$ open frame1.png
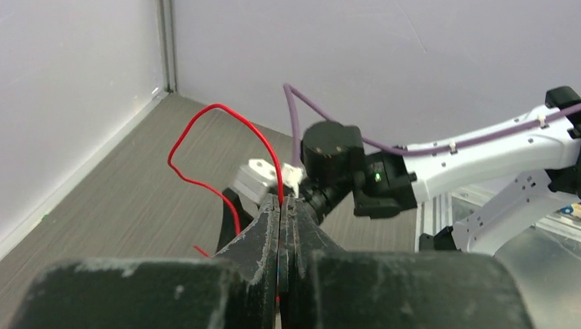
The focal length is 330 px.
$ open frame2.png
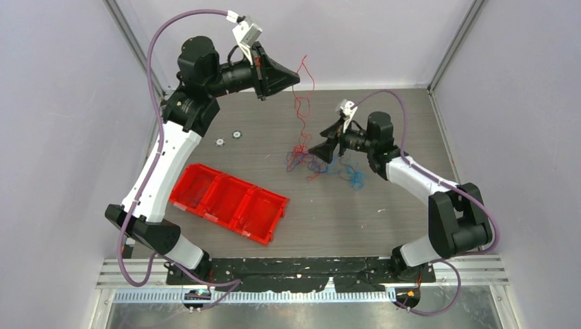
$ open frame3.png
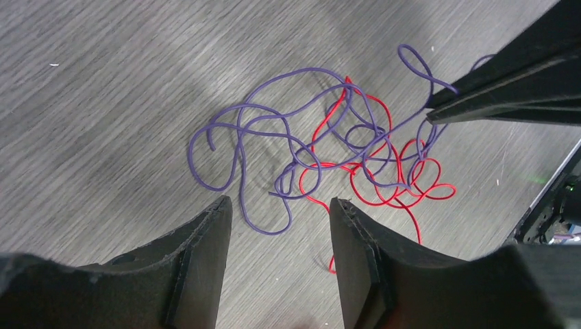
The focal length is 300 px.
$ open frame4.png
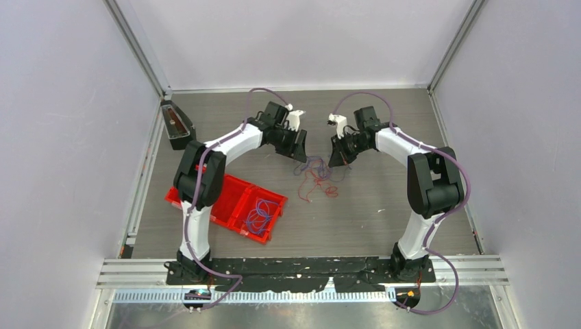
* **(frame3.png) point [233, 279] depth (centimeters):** 20.5
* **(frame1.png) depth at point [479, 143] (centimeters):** 39.5
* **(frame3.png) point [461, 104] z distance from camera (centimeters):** 15.5
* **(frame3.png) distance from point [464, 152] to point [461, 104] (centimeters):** 16.4
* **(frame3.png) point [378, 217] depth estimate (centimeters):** 25.9
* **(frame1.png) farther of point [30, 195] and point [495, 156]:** point [30, 195]
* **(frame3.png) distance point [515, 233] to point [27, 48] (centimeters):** 51.2
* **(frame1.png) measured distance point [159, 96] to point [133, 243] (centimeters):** 44.8
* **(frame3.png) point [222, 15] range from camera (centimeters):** 16.0
